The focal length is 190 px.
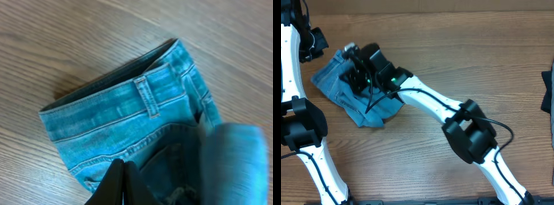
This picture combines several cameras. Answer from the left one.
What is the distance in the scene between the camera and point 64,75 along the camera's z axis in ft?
0.780

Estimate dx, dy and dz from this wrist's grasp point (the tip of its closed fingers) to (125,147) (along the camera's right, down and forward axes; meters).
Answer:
(-0.006, 0.021, 0.131)

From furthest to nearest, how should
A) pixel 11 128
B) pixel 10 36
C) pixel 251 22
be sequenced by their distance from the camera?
pixel 251 22 > pixel 11 128 > pixel 10 36

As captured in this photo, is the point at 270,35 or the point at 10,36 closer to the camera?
the point at 10,36

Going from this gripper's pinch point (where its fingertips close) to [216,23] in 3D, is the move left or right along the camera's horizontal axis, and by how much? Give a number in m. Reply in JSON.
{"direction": "right", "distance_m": 0.115}

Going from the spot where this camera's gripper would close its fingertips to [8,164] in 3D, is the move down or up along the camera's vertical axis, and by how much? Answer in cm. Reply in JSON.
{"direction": "down", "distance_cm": 5.4}

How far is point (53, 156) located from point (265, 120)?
32.9 cm

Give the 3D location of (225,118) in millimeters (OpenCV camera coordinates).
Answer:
(134, 24, 288)

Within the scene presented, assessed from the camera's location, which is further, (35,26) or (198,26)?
(198,26)

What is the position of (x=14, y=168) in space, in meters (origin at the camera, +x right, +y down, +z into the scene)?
(-0.175, 0.095, 0.252)

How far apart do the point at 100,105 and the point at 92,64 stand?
62mm

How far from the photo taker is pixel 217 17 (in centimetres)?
25.6

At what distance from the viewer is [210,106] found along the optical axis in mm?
260

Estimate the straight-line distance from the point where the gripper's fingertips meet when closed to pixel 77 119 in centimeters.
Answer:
13.3

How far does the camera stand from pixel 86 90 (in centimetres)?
24.2

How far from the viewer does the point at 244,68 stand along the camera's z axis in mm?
277

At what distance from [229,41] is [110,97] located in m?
0.185

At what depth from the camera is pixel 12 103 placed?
23.4 cm

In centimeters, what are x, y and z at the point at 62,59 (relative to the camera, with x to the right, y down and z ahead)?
(-9.6, -5.6, 23.4)

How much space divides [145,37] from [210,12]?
9.4cm

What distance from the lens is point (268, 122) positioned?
303 millimetres

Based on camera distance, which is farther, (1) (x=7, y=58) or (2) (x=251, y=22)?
(2) (x=251, y=22)

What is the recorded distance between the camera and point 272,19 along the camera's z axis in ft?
0.882

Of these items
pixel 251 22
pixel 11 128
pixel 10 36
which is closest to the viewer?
pixel 10 36

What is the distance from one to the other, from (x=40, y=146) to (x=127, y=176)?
0.223m

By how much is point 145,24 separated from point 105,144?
162mm

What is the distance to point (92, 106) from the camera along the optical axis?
8.39 inches
